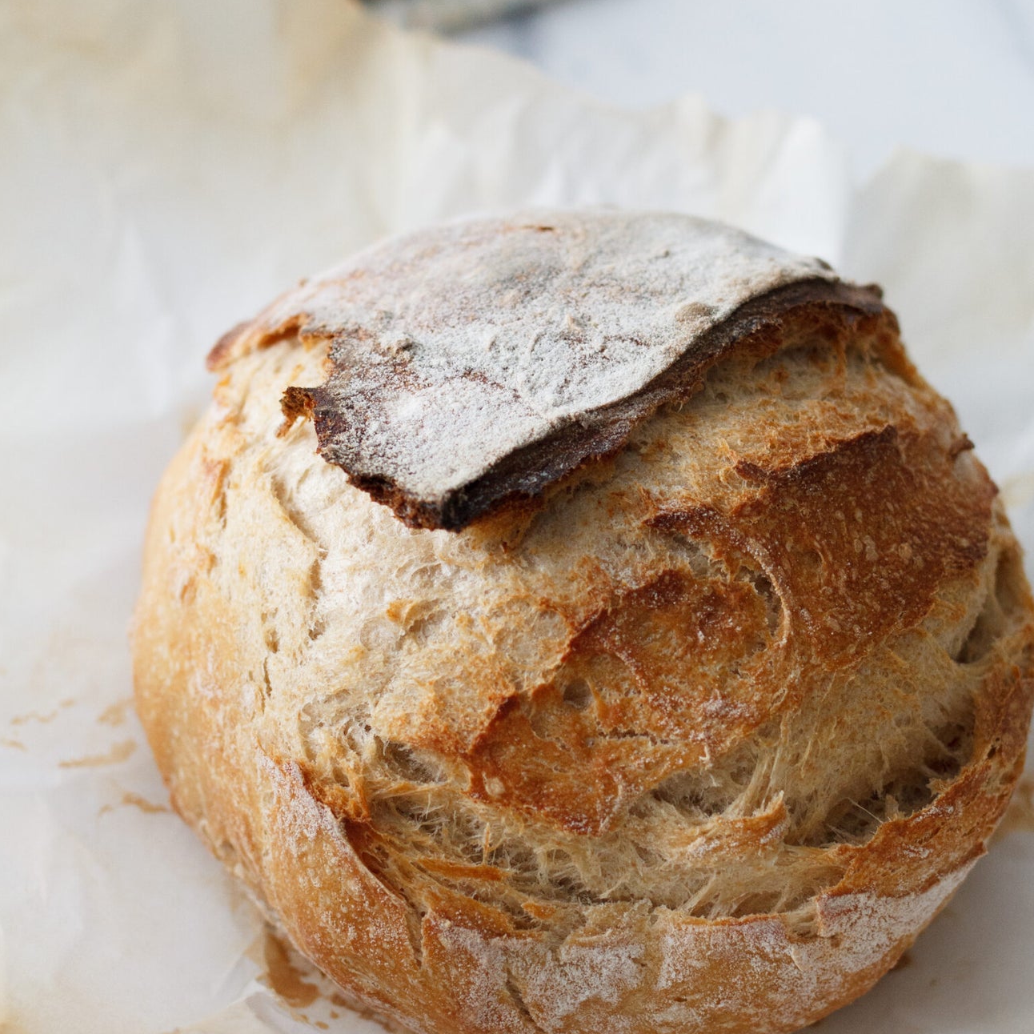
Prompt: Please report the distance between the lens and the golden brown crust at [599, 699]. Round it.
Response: 0.48 metres

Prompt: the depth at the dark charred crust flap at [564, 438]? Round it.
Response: 0.49 metres

